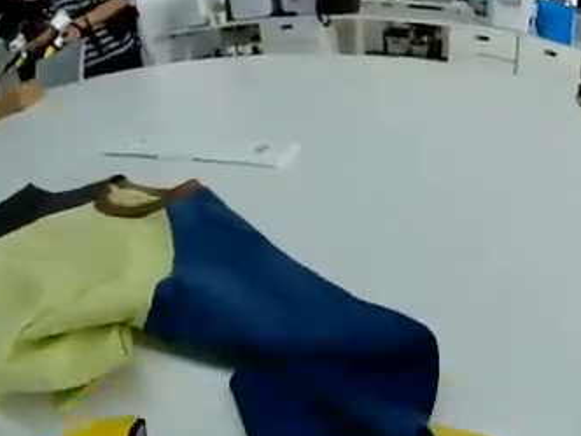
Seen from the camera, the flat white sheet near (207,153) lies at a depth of 0.450 metres.
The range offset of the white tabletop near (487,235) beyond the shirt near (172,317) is 0.072 metres.
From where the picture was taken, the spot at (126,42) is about 1.438 metres away.
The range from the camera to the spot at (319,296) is 0.234 metres.
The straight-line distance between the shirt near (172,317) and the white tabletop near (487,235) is 0.251 metres.
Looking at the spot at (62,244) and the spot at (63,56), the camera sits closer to the spot at (62,244).
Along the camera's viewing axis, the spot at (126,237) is 0.314 metres out.
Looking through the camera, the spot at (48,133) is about 0.676 metres away.
